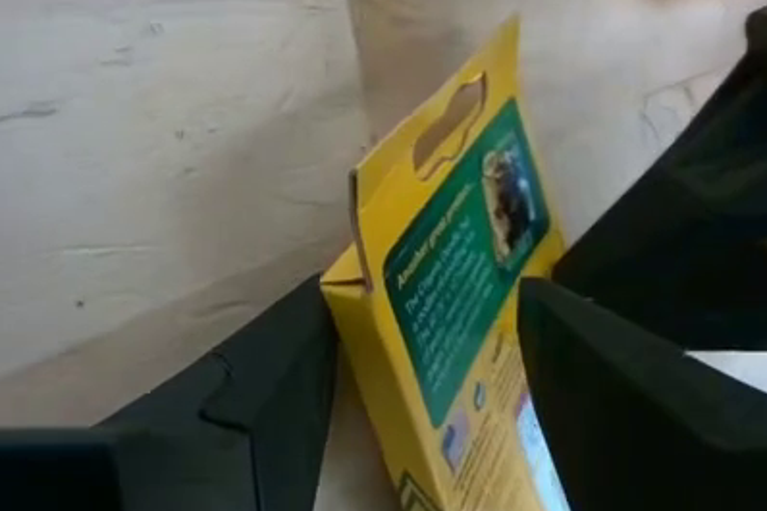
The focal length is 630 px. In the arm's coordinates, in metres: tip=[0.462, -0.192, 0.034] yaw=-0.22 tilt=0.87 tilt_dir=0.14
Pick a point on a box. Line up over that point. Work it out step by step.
Box: at (457, 234)
Spot straight below the gripper: (428, 299)
Gap right in the image ≈ 0.012 m
Gap up in the image ≈ 0.011 m
Image right, in the arm's axes = (cos(yaw), sin(yaw)) = (cos(-0.22), sin(-0.22)) = (0.976, -0.218)
Image up, in the arm's axes = (-sin(yaw), cos(yaw)) = (0.218, 0.976)
Move = gap right * image right + gap up * image up = 0.012 * (0.976, -0.218) + 0.011 * (0.218, 0.976) = (0.014, 0.008) m
New position = tip + move = (0.462, -0.192) + (0.014, 0.008) = (0.476, -0.184) m
Length of the move = sqrt(0.014^2 + 0.008^2) = 0.016 m
Lined up before moving (within 0.02 m)? 0.016 < 0.02, so yes
